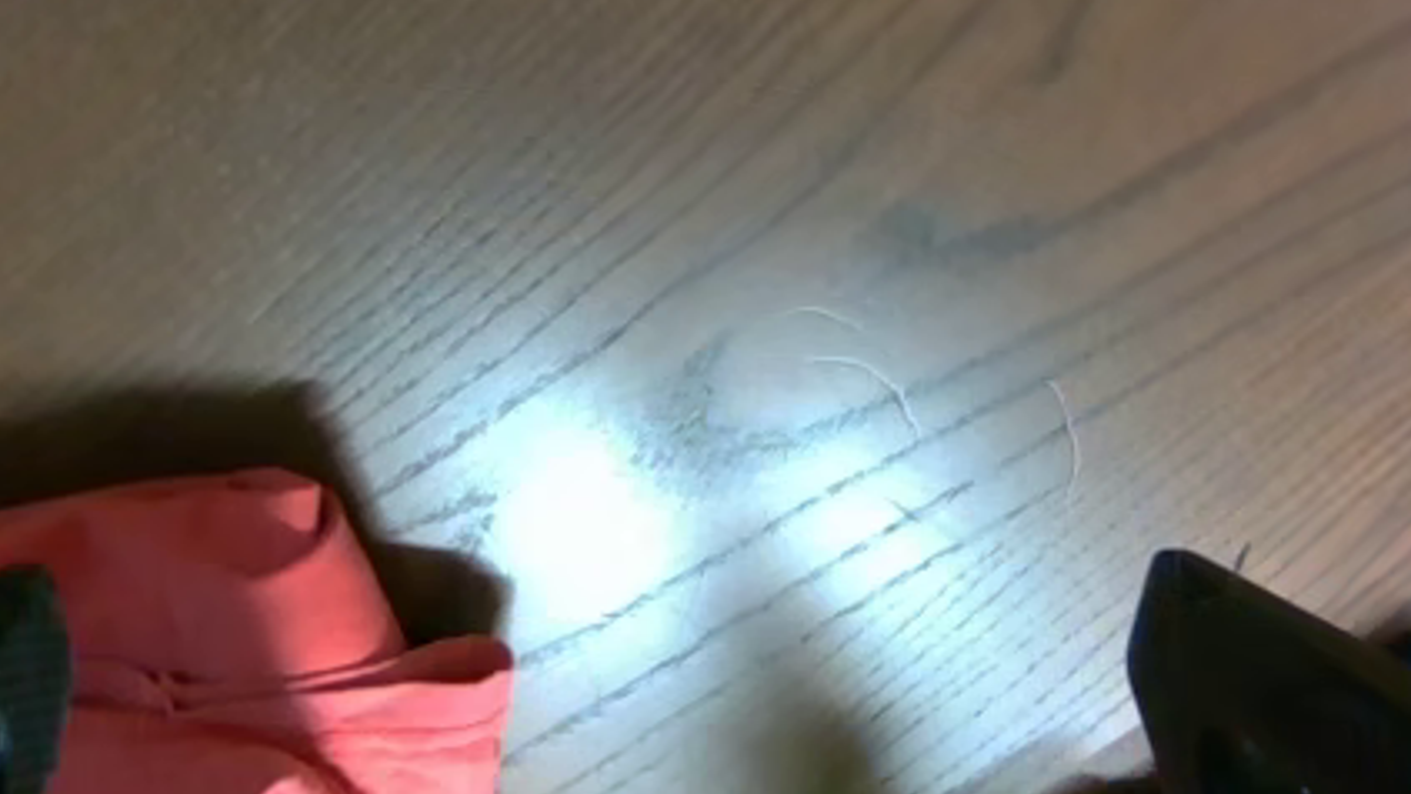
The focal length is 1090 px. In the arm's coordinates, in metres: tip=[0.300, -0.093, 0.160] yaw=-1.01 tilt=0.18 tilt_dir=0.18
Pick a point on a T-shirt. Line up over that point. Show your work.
T-shirt: pixel (255, 655)
Where the gripper would land: (545, 212)
Error right in the image ≈ -0.069 m
Error up in the image ≈ -0.098 m
Image right, in the arm's axes = (cos(yaw), sin(yaw)) = (cos(-1.01), sin(-1.01)) = (0.532, -0.847)
Image up, in the arm's axes = (-sin(yaw), cos(yaw)) = (0.847, 0.532)
Move = error right · image right + error up · image up = -0.069 · (0.532, -0.847) + (-0.098) · (0.847, 0.532) = (-0.120, 0.006) m
New position = tip + move = (0.300, -0.093) + (-0.120, 0.006) = (0.180, -0.087) m
Distance to move = √((-0.120)² + 0.006²) = 0.120 m
Already lined up (within 0.02 m)? 0.120 ≥ 0.02, so no
